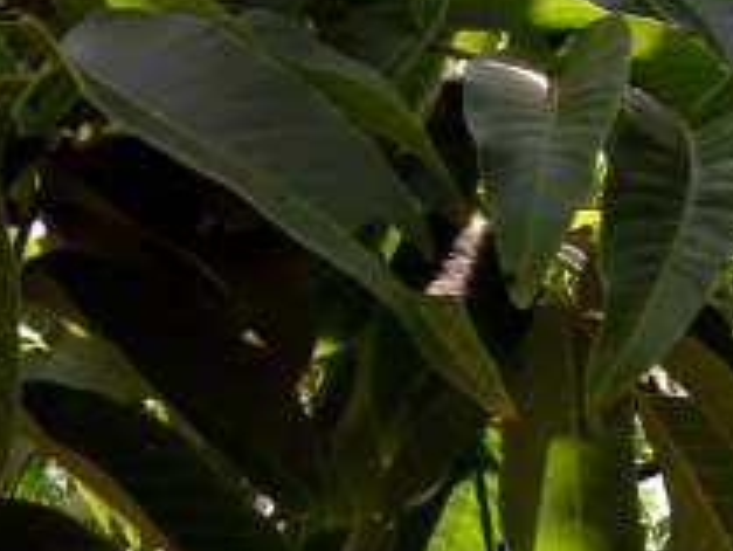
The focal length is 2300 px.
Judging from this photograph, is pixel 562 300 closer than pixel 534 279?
No

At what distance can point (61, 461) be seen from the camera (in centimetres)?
105

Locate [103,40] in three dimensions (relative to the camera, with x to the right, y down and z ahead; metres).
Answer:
(-0.10, -0.09, 0.89)

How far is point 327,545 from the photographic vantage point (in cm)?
142

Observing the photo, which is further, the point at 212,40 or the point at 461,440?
the point at 461,440

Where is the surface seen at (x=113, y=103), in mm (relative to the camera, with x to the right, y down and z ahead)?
(-94, -64, 849)

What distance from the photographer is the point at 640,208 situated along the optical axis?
0.92m

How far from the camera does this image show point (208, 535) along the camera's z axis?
0.98m

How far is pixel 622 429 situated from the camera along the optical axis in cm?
116

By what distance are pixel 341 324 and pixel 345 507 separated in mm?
116

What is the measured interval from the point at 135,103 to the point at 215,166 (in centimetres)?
5

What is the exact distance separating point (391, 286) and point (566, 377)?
0.28m

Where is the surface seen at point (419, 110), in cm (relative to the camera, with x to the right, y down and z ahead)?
(2, -8, 107)

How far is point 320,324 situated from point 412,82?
15cm

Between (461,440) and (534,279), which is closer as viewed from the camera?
(534,279)

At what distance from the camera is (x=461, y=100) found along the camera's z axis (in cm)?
107

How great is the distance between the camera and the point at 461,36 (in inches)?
44.2

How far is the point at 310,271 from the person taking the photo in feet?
3.62

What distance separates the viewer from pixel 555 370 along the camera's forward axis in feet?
3.53

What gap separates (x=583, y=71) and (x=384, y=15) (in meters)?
0.19

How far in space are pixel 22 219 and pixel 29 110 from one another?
115 mm
